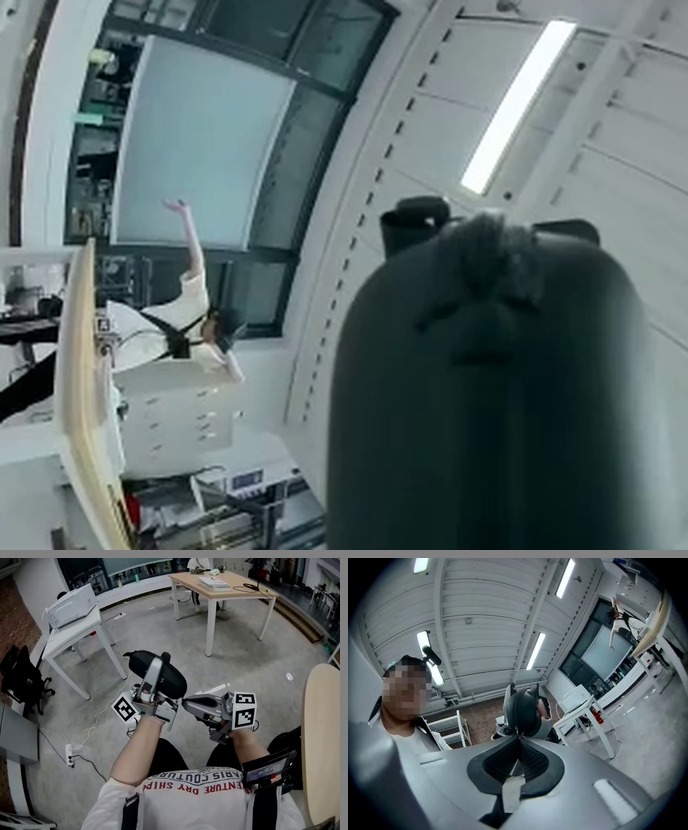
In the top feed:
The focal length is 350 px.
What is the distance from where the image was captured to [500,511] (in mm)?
56

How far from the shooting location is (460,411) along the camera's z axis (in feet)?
0.230

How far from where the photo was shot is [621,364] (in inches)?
2.55

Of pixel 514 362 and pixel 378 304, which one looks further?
pixel 378 304

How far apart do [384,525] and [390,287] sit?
2.46 inches

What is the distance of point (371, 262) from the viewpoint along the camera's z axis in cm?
343.5

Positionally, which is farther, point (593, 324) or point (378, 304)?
point (378, 304)

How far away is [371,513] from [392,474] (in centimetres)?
1.2

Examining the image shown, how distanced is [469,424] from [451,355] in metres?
0.017

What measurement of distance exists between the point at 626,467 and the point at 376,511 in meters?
0.062

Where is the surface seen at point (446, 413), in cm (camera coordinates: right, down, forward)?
(2.1, 3.0, 7.2)

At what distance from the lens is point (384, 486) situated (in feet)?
0.243

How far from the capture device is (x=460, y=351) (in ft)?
0.251

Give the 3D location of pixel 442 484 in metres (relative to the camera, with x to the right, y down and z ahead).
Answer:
(0.018, 0.044, 0.065)

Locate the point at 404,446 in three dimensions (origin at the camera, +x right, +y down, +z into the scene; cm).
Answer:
(1.2, 3.9, 7.5)

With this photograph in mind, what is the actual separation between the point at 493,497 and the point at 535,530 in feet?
0.039

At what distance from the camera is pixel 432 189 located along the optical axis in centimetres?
289.9

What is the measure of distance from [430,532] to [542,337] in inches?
2.05

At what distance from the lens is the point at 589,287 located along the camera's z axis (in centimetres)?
7.6

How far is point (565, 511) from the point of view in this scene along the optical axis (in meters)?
0.051
